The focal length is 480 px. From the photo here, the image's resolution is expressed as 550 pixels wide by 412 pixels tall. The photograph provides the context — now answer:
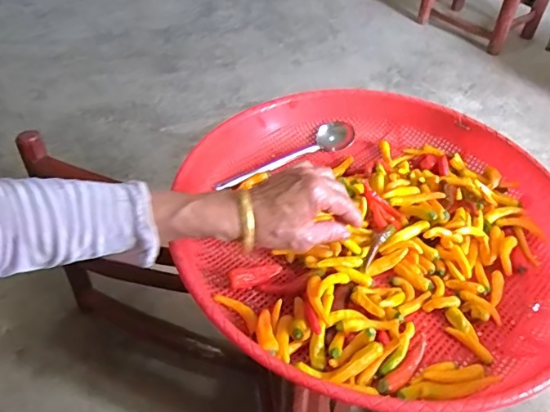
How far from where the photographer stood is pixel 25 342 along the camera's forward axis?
0.927 meters

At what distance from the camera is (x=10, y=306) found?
3.212 ft

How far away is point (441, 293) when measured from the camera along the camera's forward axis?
526mm

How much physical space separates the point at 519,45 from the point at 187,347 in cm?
171.2

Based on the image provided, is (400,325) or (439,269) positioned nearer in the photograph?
(400,325)

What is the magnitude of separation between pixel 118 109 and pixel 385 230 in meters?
1.133

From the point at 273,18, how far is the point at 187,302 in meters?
1.331

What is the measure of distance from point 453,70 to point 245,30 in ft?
2.662

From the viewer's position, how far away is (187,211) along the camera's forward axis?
40.8cm

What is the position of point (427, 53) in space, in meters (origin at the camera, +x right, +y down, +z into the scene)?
(0.571, -0.568, 1.737)

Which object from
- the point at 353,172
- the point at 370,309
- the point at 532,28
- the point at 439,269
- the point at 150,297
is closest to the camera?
the point at 370,309

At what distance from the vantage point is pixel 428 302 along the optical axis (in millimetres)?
516

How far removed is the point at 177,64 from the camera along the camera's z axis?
5.431 feet

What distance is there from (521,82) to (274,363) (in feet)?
5.539

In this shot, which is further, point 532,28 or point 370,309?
point 532,28

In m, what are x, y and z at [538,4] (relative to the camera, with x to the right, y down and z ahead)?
(1.011, -0.773, 1.761)

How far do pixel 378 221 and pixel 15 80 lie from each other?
1.522 meters

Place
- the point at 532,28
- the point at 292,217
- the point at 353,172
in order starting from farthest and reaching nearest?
the point at 532,28 → the point at 353,172 → the point at 292,217

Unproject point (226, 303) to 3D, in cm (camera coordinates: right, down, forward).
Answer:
(-4.9, 9.9, 50.1)

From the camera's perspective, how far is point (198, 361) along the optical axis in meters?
0.886

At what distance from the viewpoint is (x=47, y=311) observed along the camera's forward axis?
97.8 centimetres

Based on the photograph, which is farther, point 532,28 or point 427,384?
point 532,28

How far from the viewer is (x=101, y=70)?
5.439ft
